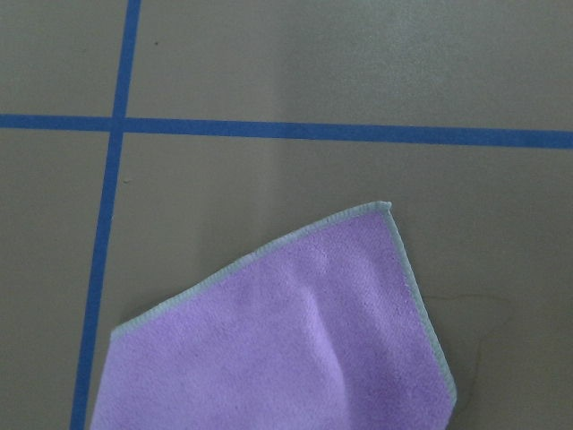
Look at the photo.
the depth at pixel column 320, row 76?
~0.259 m
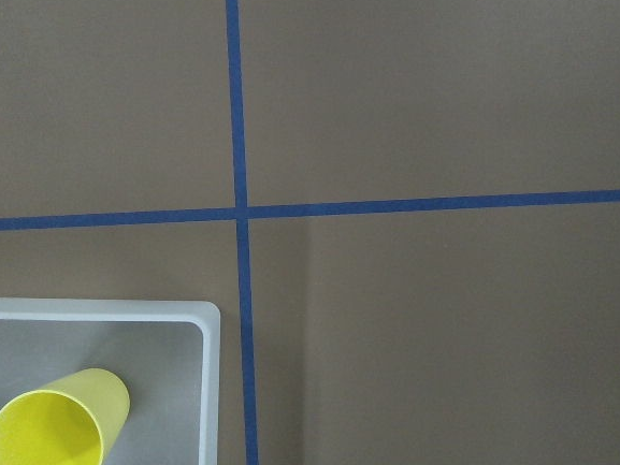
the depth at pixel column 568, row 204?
~0.417 m
